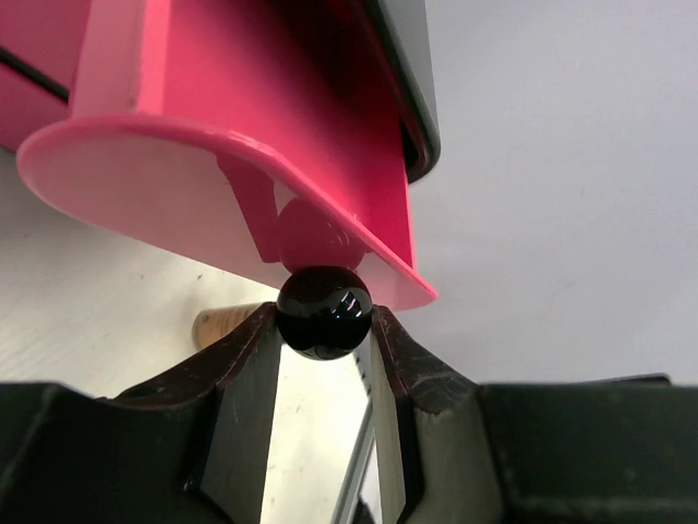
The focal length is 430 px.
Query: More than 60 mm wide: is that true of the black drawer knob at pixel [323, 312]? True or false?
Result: false
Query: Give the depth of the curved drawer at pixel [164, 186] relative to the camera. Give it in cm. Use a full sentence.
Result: The distance from the camera to the curved drawer at pixel [164, 186] is 8.3 cm.
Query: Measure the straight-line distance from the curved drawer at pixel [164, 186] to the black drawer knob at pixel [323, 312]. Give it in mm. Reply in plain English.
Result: Straight-line distance, the curved drawer at pixel [164, 186] to the black drawer knob at pixel [323, 312]: 60 mm.
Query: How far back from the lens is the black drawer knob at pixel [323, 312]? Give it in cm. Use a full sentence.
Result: The black drawer knob at pixel [323, 312] is at a depth of 12.6 cm.
